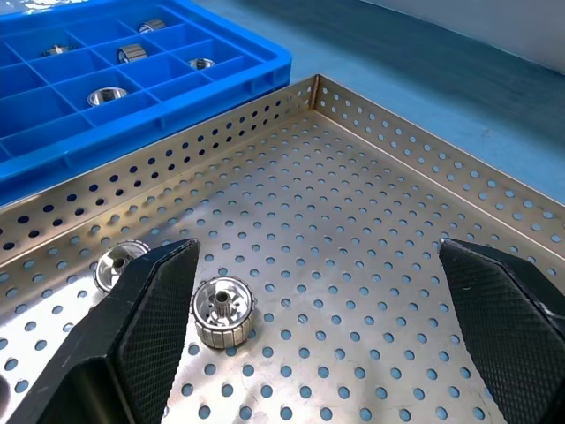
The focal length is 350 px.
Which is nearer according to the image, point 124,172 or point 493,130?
point 124,172

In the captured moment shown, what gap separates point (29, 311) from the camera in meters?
0.206

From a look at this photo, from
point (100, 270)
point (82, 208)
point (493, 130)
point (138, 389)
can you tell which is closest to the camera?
point (138, 389)

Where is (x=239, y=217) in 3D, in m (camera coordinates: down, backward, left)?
(0.004, -0.268, 0.030)

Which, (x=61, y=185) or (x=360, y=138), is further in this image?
(x=360, y=138)

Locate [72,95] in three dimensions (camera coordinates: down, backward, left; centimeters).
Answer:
(-10.9, -32.0, 19.1)

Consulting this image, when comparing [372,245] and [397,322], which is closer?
[397,322]

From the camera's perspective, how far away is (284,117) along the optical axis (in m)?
0.357

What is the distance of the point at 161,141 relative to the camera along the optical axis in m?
0.262

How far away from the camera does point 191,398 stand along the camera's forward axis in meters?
0.182

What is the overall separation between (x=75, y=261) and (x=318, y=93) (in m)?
0.273

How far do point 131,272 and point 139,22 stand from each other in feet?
1.435

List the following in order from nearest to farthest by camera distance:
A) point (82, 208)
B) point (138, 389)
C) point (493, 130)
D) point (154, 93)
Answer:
point (138, 389)
point (82, 208)
point (154, 93)
point (493, 130)

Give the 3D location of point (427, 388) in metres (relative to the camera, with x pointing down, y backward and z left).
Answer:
(0.099, -0.195, -0.084)

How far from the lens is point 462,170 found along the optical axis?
0.293 meters

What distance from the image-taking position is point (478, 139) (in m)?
0.362

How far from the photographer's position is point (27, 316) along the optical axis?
20.3 centimetres

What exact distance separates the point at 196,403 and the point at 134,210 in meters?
0.148

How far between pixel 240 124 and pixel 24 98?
7.38 inches

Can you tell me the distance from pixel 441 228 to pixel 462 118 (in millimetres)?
173

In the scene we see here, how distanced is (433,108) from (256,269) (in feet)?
0.962

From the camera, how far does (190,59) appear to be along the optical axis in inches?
14.83

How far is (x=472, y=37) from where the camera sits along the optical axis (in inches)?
20.73
